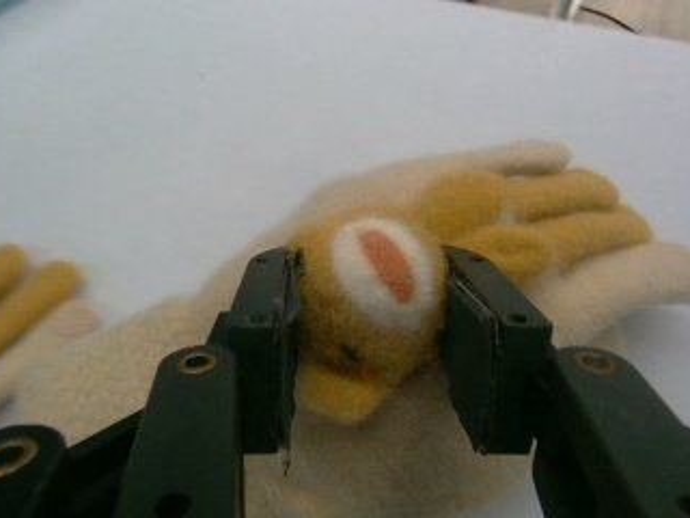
What's the depth to point (359, 143)?
8.7 inches

Guess how far point (423, 290) is from the lens.
3.4 inches

Work out how far point (540, 324) is from the camera's viewpoint.
2.8 inches

Relative to the camera, is point (686, 482) nearer than point (318, 398)? Reply YES or NO.
YES

Where along the depth axis is point (671, 74), counting from the camera?
9.6 inches

How far into the scene is point (98, 169), counting from the camera?
8.6 inches

What distance is there between point (686, 482) and point (359, 143)?
7.5 inches

